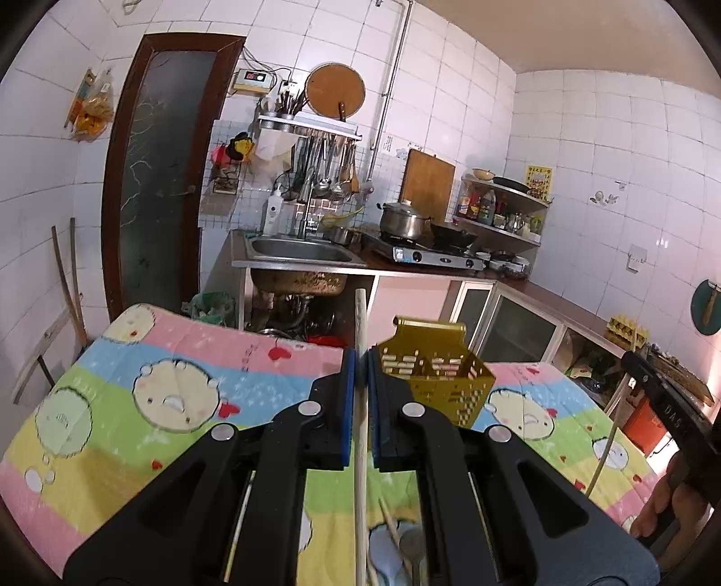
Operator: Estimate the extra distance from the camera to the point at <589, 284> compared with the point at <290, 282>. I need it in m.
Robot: ~0.4 metres
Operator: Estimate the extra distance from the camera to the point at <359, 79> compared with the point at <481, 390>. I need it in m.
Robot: ~1.0 metres
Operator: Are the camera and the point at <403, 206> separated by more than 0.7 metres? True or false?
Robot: True
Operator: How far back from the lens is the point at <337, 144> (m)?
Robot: ~1.4 metres
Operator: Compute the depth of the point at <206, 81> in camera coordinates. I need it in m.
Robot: ~1.0 metres
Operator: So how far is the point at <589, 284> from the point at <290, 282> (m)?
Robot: ~2.0 metres
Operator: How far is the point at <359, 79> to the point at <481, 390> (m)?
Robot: ~1.7 metres
